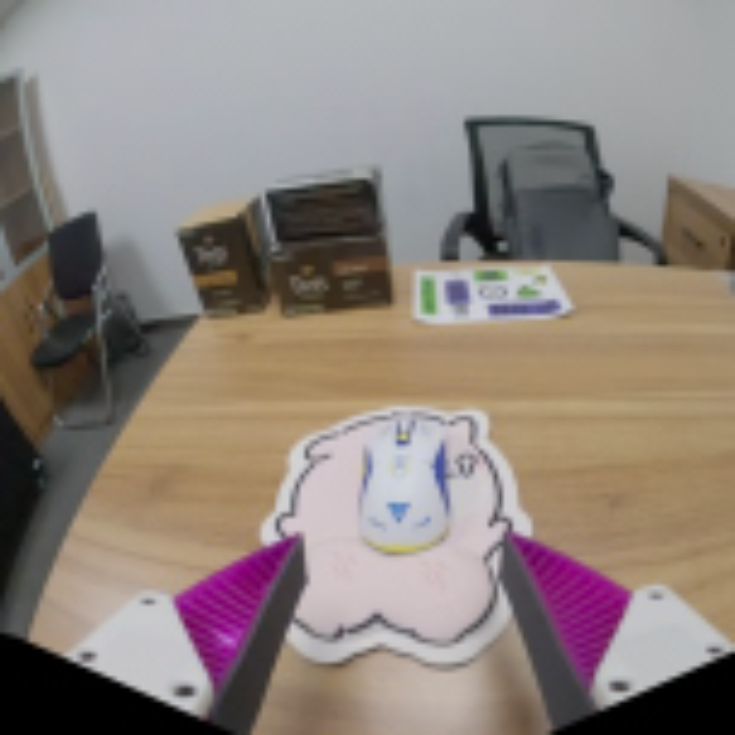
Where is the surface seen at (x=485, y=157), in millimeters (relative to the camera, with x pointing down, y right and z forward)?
(-630, 344, 1116)

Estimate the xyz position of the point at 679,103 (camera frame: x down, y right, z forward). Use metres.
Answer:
(-1.088, 1.235, 1.073)

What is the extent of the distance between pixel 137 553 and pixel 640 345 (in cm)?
55.9

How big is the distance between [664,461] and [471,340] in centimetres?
24.8

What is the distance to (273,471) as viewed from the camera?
1.183 feet

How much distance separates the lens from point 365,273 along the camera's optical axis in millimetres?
520

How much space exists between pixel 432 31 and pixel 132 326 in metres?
1.962

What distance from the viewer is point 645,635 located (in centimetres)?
6.6

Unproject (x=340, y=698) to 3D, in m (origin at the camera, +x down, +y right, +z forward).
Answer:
(0.205, -0.020, 0.201)

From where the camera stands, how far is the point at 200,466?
376 millimetres

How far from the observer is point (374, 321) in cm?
52.6

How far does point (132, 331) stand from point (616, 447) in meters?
2.281

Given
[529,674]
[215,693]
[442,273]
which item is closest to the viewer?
[215,693]

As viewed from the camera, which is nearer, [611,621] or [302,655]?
[611,621]

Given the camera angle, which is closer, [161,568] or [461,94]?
[161,568]

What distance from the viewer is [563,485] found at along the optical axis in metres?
0.299

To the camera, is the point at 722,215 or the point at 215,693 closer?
the point at 215,693

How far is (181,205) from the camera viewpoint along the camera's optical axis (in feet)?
5.765

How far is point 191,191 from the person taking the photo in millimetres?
1711

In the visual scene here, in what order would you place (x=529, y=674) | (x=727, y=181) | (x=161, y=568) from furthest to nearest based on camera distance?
(x=727, y=181) → (x=161, y=568) → (x=529, y=674)

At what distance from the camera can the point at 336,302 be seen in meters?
0.546

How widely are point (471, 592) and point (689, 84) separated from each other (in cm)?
194.2

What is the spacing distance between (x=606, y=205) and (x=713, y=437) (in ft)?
3.105
